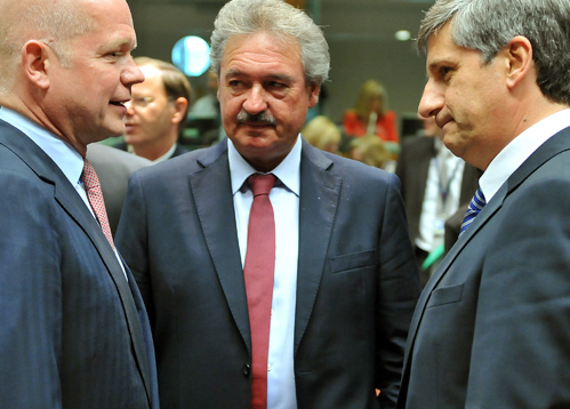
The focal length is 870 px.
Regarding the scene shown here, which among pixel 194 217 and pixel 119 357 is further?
pixel 194 217

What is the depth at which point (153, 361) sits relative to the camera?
1.94 metres

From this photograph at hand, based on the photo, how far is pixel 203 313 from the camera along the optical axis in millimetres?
2228

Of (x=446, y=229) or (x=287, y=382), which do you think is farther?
(x=446, y=229)

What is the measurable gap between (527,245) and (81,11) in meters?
1.00

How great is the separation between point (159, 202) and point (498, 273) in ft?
3.87

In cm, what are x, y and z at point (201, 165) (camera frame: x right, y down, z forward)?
(-24, -11, 244)

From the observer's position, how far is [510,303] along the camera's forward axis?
139 centimetres

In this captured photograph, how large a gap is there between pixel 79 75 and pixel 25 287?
50 centimetres

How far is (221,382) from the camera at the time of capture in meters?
2.20

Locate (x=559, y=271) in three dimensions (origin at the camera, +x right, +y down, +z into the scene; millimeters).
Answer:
(427, 104, 1350)

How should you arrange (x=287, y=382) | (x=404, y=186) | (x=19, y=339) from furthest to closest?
(x=404, y=186) → (x=287, y=382) → (x=19, y=339)

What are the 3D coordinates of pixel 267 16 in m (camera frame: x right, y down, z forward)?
(-0.05, -0.51, 2.37)

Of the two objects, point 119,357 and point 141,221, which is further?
point 141,221

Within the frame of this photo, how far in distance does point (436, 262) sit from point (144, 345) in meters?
3.22

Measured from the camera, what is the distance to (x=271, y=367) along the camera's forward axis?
224 centimetres

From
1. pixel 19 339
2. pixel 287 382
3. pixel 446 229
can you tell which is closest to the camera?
pixel 19 339

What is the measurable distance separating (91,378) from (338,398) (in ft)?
2.72

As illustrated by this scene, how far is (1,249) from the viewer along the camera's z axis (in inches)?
58.1

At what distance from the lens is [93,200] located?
189cm

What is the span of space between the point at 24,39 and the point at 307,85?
93 centimetres

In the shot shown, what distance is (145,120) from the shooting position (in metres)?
3.94

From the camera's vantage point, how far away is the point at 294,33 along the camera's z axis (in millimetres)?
2378
